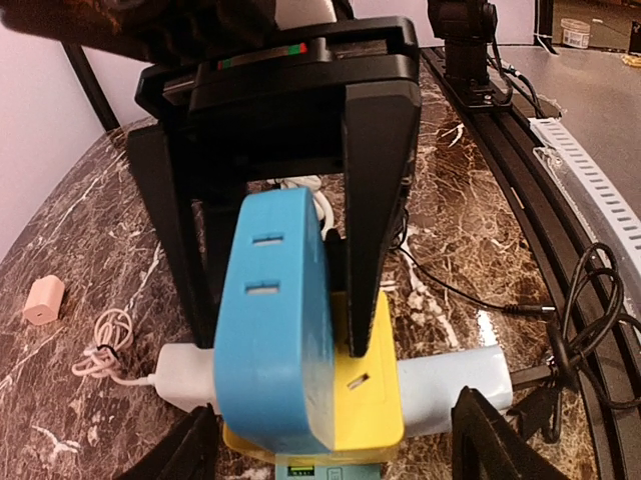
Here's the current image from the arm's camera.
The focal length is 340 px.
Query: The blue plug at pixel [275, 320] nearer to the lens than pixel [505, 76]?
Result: Yes
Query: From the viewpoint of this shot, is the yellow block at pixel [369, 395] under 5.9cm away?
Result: No
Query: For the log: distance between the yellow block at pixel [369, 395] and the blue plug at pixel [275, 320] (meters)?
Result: Approx. 0.056m
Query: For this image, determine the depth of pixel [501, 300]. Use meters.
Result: Approx. 0.205m
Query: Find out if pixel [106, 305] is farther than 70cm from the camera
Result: No
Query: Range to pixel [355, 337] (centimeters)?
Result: Approx. 9.9cm
